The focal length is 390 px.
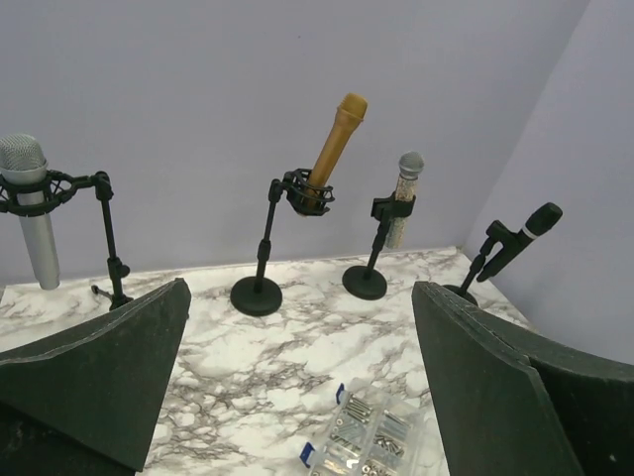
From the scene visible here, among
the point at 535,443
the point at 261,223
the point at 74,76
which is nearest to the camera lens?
the point at 535,443

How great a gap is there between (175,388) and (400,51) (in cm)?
73.3

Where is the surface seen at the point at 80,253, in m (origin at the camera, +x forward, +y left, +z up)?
(0.757, 0.470, -0.021)

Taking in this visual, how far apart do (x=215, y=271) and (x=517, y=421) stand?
84.6 cm

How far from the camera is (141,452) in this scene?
0.11 metres

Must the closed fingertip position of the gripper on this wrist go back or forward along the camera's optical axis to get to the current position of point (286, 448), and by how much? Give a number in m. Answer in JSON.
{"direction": "forward", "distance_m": 0.442}

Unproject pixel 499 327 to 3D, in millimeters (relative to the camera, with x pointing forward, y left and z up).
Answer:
(95, -44, -21)

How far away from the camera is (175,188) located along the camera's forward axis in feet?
2.46

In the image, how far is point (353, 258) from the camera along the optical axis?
3.351 ft

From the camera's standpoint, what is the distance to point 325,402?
0.67m

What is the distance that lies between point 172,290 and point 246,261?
0.80m

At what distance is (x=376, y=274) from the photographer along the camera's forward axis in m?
0.96

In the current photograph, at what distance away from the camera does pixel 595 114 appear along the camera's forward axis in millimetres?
830

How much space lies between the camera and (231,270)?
0.89 metres

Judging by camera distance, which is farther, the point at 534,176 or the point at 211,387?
the point at 534,176

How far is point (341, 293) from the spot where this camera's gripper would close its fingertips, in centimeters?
76.0

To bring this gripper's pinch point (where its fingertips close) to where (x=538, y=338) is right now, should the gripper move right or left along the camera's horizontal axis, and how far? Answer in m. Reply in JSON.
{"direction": "right", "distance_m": 0.058}

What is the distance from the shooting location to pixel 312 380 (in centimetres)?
69.7

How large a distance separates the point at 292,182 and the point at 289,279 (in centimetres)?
28.3

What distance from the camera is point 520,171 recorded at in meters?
1.00

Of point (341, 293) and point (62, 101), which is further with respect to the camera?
point (341, 293)

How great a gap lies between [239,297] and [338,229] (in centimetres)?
30.4

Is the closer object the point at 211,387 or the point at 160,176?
the point at 211,387

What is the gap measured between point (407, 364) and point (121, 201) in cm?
63.6

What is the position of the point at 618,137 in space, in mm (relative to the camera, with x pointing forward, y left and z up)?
(794, -619, 218)

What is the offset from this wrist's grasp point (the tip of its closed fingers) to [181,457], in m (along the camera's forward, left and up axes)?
(0.401, 0.191, -0.289)

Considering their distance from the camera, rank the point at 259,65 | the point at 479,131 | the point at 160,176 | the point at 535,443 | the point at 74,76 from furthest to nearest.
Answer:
the point at 479,131 > the point at 160,176 > the point at 259,65 > the point at 74,76 > the point at 535,443
